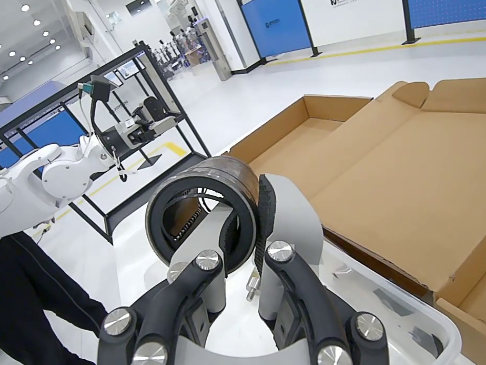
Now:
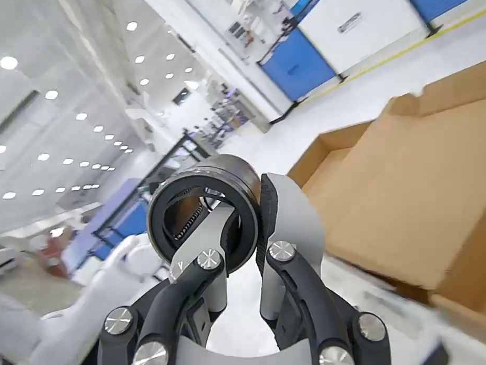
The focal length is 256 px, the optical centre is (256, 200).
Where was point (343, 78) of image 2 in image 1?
[316, 52]
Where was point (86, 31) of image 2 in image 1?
out of view
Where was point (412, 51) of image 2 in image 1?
[389, 51]
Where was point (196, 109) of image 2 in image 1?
[152, 27]
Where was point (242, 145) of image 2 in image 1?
[195, 85]
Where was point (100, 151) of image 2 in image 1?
[21, 38]
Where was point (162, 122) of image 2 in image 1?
[108, 27]
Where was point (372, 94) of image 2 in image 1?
[342, 79]
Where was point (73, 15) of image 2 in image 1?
out of view
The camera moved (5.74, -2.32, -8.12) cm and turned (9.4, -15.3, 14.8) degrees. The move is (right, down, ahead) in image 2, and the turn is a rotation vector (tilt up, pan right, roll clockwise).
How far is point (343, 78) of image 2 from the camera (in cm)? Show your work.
Same point in image 1: (316, 52)
Lens distortion: too large to triangulate
Estimated depth ~ 360.9 cm
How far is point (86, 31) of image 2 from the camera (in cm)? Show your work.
Same point in image 1: out of view, so can't triangulate
Estimated depth ~ 365.2 cm
